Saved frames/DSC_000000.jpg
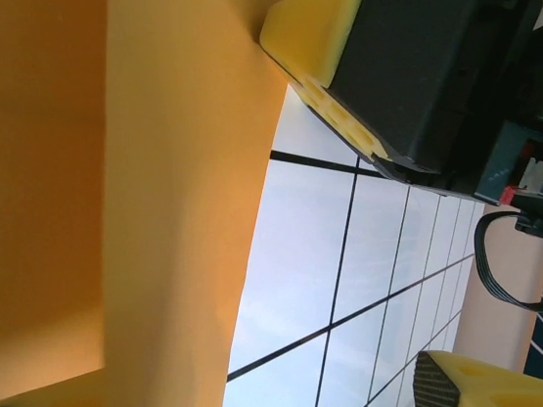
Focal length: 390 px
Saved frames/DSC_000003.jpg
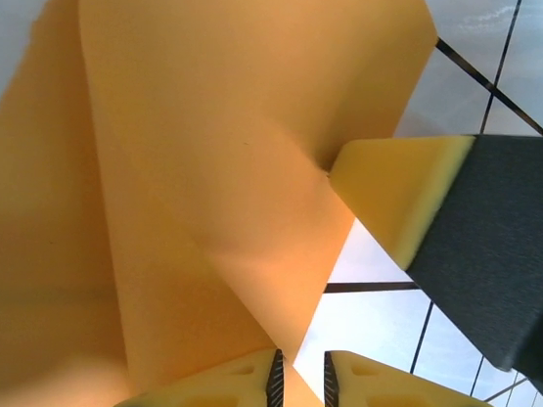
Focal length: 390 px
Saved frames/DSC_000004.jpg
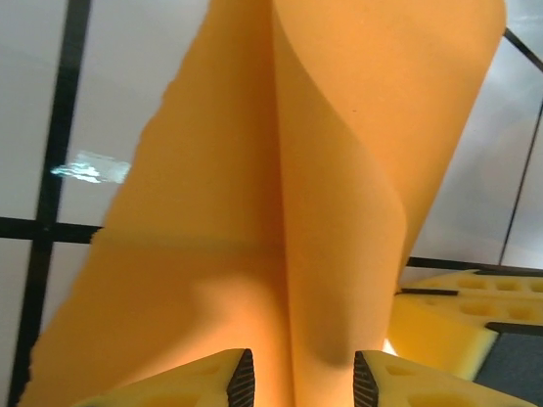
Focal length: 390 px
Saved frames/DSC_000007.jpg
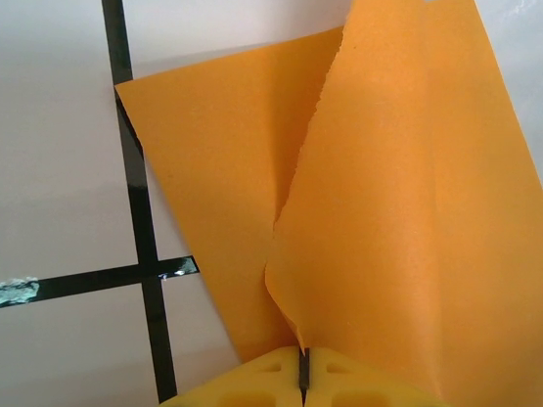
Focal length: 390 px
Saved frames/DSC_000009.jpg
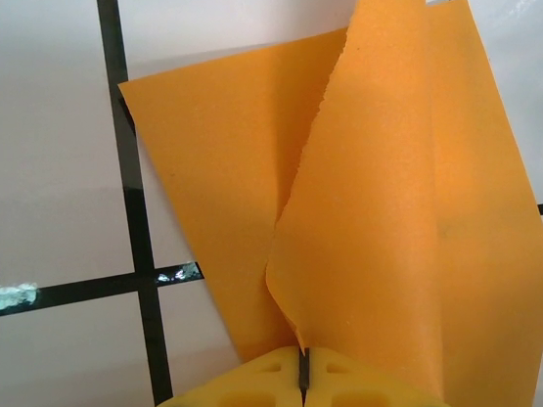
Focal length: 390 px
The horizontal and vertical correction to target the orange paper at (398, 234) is 0.020m to the right and 0.033m up.
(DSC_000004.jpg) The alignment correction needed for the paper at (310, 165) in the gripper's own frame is 0.002m to the right and 0.040m up.
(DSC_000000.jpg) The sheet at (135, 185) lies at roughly 0.116m from the camera.
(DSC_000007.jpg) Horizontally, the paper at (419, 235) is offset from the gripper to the right.
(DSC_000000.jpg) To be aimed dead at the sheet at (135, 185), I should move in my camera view up.
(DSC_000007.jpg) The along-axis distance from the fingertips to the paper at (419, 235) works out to 0.009m.
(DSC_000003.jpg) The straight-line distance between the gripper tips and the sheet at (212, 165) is 0.056m.
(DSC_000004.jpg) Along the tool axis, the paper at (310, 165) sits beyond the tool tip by 0.033m.
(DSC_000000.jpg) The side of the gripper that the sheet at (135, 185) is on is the left.
